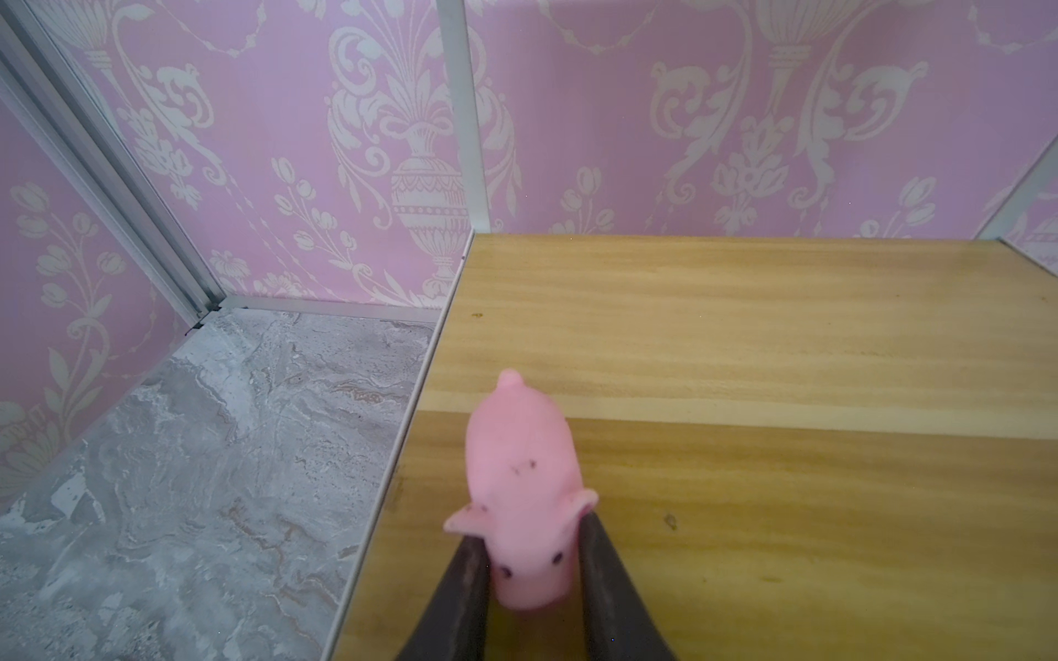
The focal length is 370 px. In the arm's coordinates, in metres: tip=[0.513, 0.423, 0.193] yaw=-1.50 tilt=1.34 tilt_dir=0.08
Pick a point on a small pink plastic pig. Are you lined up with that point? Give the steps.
Small pink plastic pig: pixel (530, 499)
Spot straight below the gripper: (531, 536)
Error right in the image ≈ 0.000 m
Error up in the image ≈ 0.000 m
Image right, in the arm's axes = (cos(yaw), sin(yaw)) = (cos(-1.50), sin(-1.50)) = (0.071, -0.997)
Image up, in the arm's axes = (-sin(yaw), cos(yaw)) = (0.997, 0.071)
Move = error right * image right + error up * image up = 0.000 * (0.071, -0.997) + 0.000 * (0.997, 0.071) = (0.000, 0.000) m
New position = tip + move = (0.513, 0.423) + (0.000, 0.000) = (0.513, 0.423) m
Length of the move = sqrt(0.000^2 + 0.000^2) = 0.000 m
Lined up (within 0.02 m)? 0.000 < 0.02, so yes
